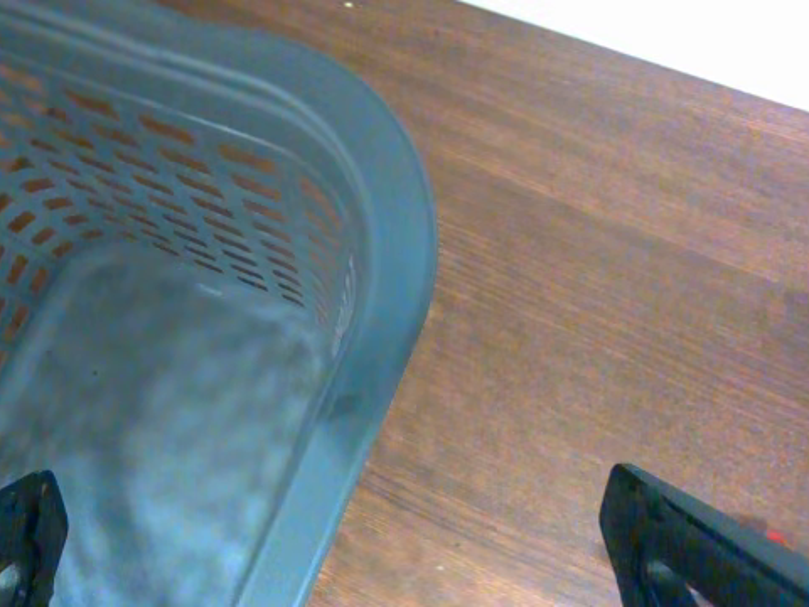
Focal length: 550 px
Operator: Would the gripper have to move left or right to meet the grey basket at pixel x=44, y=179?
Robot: Left, that's it.
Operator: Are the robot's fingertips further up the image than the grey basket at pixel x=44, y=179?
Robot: No.
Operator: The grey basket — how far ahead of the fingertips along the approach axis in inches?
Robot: That'd be 10.6 inches.
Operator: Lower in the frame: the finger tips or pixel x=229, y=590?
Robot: Pixel x=229, y=590 is lower in the frame.
